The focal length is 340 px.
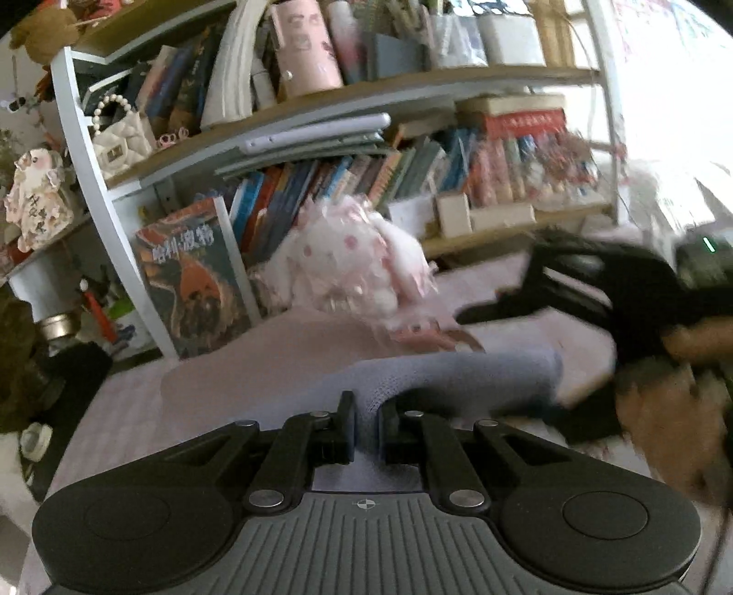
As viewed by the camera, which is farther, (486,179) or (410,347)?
(486,179)

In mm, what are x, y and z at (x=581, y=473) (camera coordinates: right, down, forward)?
(48, 36, 60)

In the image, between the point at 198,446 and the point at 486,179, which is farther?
the point at 486,179

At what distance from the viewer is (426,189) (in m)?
0.566

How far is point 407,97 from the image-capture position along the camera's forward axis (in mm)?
513

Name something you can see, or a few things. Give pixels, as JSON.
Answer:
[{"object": "cloth", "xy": [458, 375]}]

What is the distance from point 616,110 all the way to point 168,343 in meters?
0.936

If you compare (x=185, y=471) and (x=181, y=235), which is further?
(x=181, y=235)

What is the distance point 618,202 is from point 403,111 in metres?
0.471

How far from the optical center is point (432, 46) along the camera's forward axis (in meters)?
0.372

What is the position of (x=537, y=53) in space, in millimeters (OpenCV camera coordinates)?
(283, -438, 392)

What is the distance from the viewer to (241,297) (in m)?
0.471

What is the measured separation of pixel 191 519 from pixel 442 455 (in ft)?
0.187

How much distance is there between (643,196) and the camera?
618 millimetres

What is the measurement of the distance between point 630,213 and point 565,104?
266 mm

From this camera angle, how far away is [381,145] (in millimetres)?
500

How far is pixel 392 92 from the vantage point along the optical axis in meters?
0.489

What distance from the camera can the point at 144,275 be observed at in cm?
47.2
